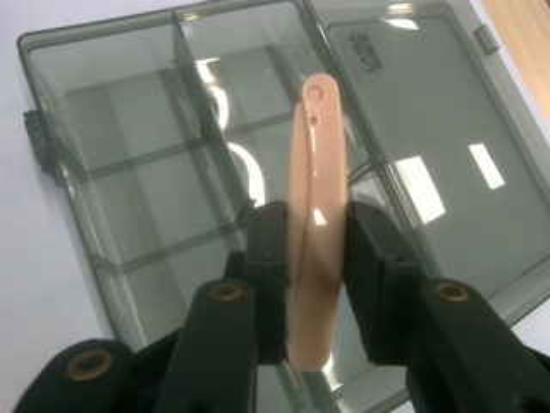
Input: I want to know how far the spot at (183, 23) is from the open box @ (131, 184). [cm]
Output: I get 8.0 cm.
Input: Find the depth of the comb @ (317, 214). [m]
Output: The comb @ (317, 214) sits about 0.086 m away.
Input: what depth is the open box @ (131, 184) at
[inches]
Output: It's roughly 7.3 in from the lens.
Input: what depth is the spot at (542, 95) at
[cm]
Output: Estimated at 28.3 cm.
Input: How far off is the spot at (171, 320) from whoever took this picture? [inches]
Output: 6.8 in from the camera.
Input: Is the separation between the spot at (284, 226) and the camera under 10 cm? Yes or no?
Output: yes
